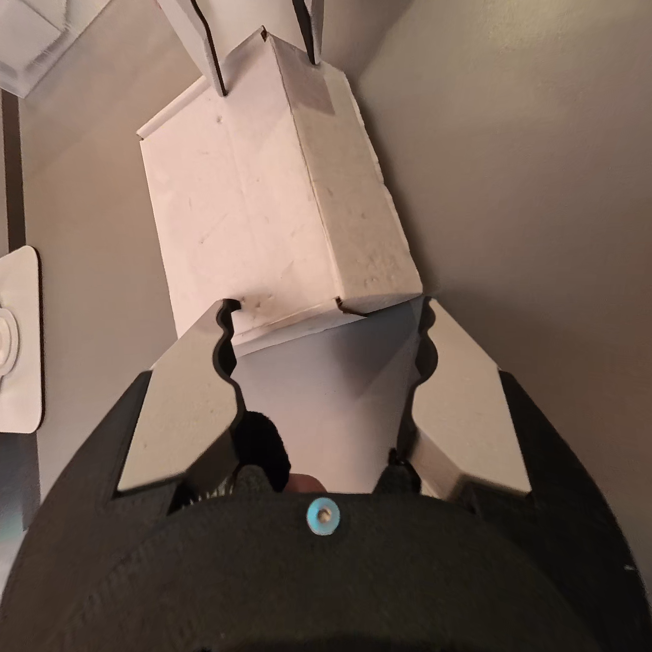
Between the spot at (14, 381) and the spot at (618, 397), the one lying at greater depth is the spot at (14, 381).
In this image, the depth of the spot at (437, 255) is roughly 16 cm.
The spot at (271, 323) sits 14 cm from the camera.
